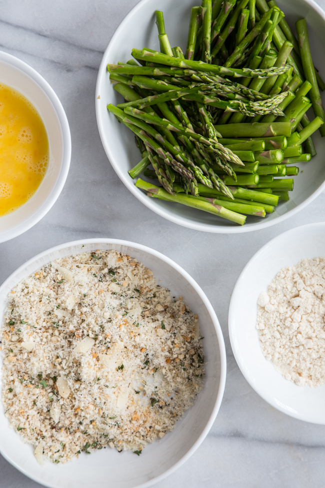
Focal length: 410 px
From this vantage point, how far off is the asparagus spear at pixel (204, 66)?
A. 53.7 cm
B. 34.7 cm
B. 34.7 cm

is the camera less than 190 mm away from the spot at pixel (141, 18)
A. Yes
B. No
B. No

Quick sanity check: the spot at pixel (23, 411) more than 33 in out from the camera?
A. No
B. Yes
A. No

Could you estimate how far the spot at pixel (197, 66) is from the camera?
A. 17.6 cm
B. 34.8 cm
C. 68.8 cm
B. 34.8 cm

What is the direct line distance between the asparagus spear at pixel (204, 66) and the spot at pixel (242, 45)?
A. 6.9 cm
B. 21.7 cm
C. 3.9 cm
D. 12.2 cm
C. 3.9 cm

